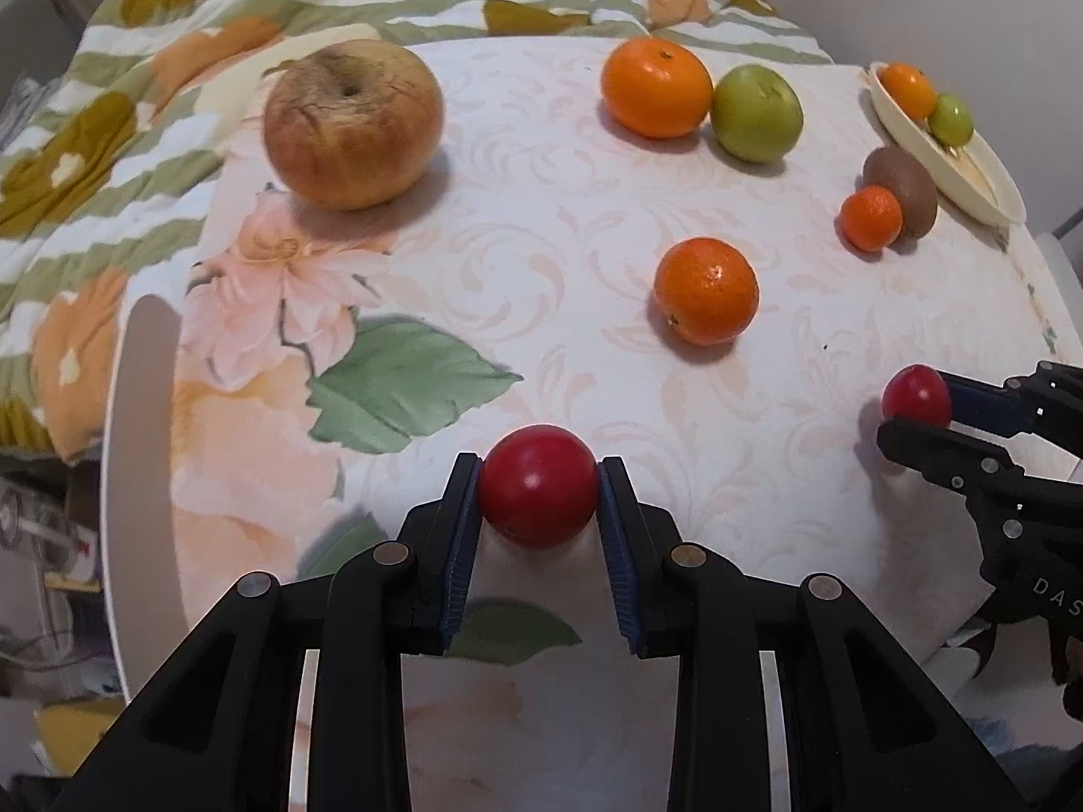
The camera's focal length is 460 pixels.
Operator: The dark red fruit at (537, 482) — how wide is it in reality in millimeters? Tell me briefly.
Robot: That'd be about 30 millimeters.
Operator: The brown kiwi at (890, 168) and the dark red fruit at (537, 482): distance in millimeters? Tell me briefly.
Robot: Around 254 millimeters.
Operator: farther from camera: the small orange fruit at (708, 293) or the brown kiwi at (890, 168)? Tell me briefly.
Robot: the brown kiwi
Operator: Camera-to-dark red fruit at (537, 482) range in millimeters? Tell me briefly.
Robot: The depth is 104 millimeters.
